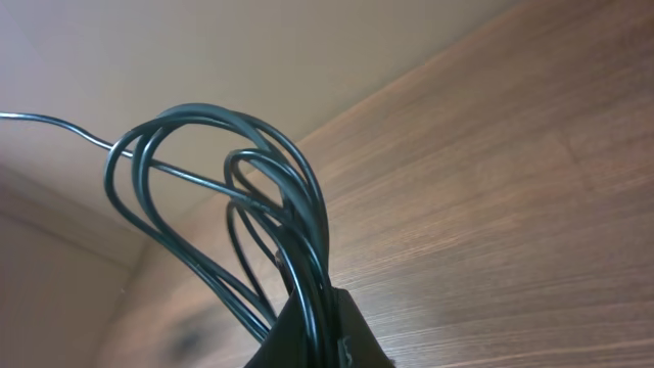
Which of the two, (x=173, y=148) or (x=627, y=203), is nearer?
(x=627, y=203)

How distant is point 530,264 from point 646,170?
0.128m

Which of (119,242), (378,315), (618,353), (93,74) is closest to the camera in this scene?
(618,353)

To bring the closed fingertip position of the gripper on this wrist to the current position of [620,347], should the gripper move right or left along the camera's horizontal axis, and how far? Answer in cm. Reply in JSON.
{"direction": "right", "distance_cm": 21.7}

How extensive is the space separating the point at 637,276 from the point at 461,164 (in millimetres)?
208

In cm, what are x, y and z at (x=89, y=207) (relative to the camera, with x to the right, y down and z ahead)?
(-68.7, 6.9, 96.3)

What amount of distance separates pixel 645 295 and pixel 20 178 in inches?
48.09

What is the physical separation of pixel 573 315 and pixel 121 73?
80.0 cm

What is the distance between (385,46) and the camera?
2.013 ft

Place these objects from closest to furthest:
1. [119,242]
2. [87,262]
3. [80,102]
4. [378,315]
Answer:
1. [378,315]
2. [80,102]
3. [87,262]
4. [119,242]

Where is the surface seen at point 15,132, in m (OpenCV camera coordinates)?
(-0.721, -0.120, 0.769)

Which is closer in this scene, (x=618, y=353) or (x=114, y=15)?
(x=618, y=353)

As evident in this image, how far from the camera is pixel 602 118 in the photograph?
0.341 m

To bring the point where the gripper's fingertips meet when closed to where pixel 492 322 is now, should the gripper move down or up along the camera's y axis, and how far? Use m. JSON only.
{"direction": "down", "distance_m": 0.093}

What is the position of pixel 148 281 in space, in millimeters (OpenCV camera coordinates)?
(-471, 264, 887)

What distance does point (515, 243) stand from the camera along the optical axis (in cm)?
32.8

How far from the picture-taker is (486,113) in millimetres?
445

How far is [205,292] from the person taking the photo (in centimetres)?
66.1

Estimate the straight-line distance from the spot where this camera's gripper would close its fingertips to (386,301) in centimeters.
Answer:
31.7

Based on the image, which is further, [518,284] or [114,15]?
[114,15]

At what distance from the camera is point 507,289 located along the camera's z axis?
30.9 centimetres

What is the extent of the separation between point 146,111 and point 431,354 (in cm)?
72.0

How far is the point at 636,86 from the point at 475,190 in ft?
0.609

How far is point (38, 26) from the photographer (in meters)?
0.597

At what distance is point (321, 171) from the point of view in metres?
0.633

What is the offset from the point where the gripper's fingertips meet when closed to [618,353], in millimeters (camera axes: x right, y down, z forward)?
(215, 89, 145)

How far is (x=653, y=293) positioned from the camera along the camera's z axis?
24.5 centimetres
